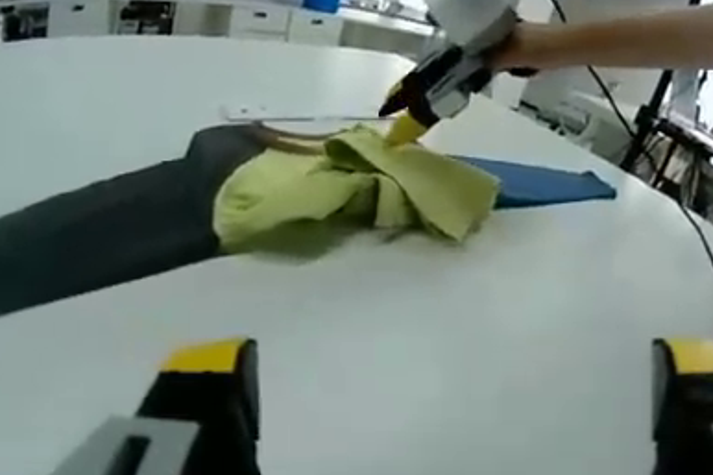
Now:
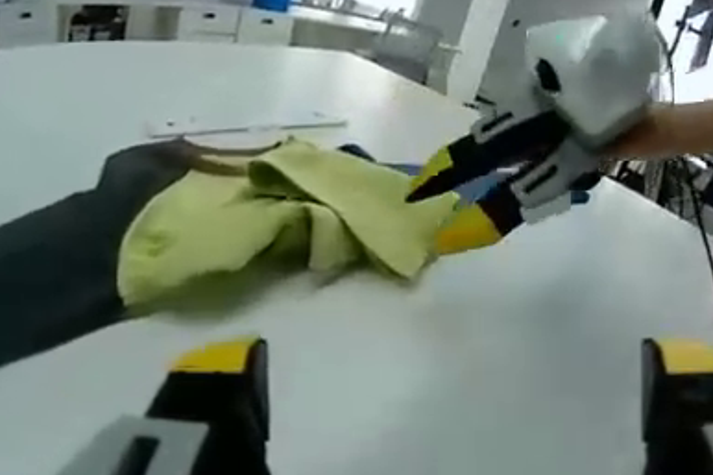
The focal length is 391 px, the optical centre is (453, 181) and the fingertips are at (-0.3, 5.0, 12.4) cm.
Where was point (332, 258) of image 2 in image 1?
[393, 220]
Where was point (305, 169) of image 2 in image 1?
[372, 149]
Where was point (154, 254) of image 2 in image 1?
[243, 208]
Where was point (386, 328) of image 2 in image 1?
[437, 283]
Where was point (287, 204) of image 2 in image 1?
[357, 175]
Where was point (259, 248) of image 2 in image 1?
[335, 207]
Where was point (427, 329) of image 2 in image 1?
[471, 281]
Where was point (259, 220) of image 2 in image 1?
[335, 186]
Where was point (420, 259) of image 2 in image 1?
[466, 226]
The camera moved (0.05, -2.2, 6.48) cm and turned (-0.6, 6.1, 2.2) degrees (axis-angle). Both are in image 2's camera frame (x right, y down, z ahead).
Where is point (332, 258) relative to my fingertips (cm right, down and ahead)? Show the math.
In image 1: (393, 220)
Lens distortion: too large to triangulate
Depth ≈ 26.1 cm
Right of the camera ≈ -8.5 cm
Down from the camera ≈ 5.4 cm
From the fingertips = (right, down, depth) − fingertips = (-8.5, 5.4, 26.1) − (-0.3, 5.0, 12.4) = (-8.2, 0.4, 13.7) cm
Would the fingertips close on that exact spot? no
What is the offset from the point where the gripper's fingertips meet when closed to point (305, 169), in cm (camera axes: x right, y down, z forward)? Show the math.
In image 1: (372, 149)
Lens distortion: too large to triangulate
Depth ≈ 30.7 cm
Right of the camera ≈ -12.2 cm
Down from the camera ≈ -1.0 cm
From the fingertips = (right, down, depth) − fingertips = (-12.2, -1.0, 30.7) − (-0.3, 5.0, 12.4) = (-11.9, -6.0, 18.3) cm
Would the fingertips close on that exact spot? no
